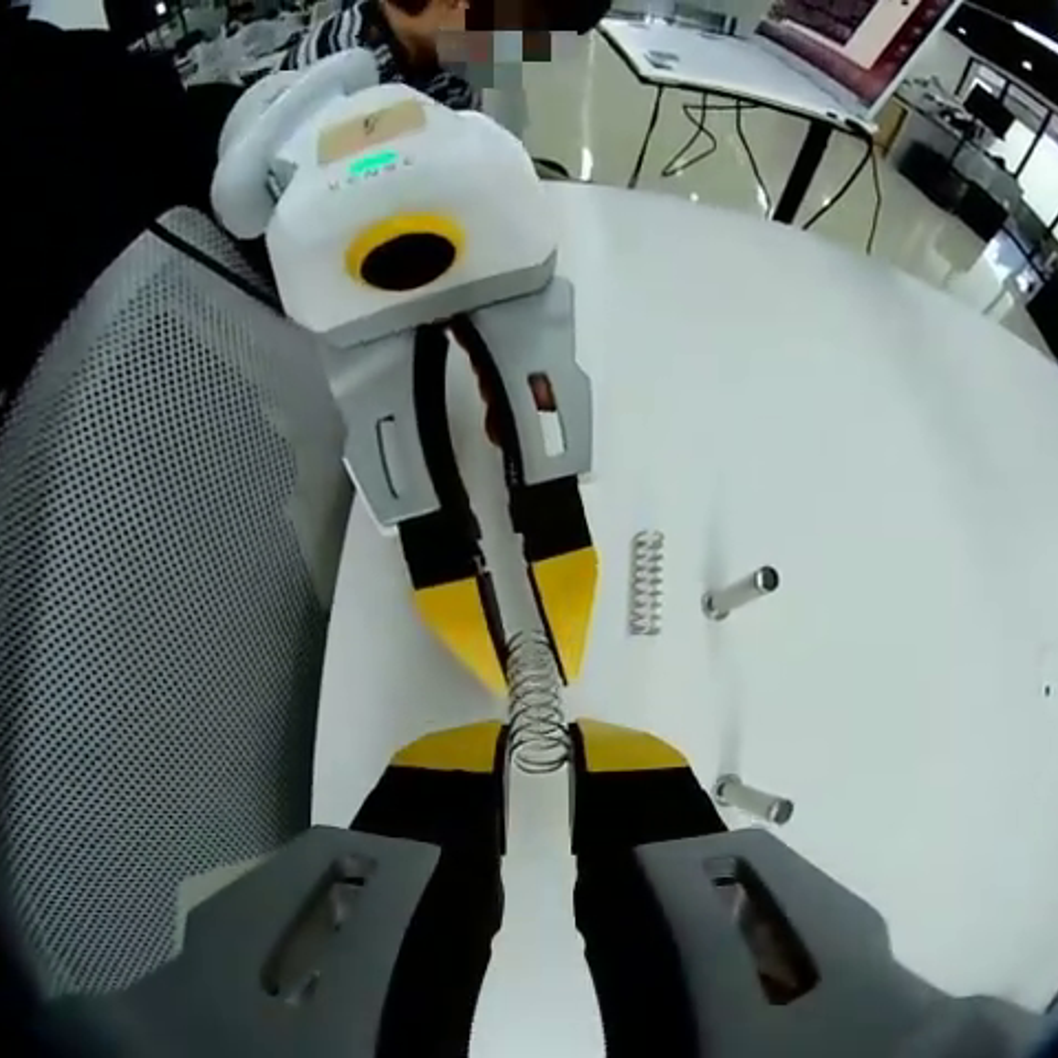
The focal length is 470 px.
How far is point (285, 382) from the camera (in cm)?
22.1
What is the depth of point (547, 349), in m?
0.134
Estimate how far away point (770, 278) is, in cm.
33.0
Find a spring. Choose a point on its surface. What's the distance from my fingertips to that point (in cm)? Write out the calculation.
Where the fingertips would meet: pixel (535, 737), depth: about 12.5 cm
Spring: pixel (649, 545), depth: about 24.1 cm
Forward = object depth - fingertip depth = 24.1 - 12.5 = 11.6 cm
Right of the fingertips: about 6.3 cm
Down from the fingertips: about -5.0 cm
Distance = sqrt(forward^2 + right^2 + down^2) = sqrt(11.6^2 + 6.3^2 + (-5.0)^2) = 14.1 cm
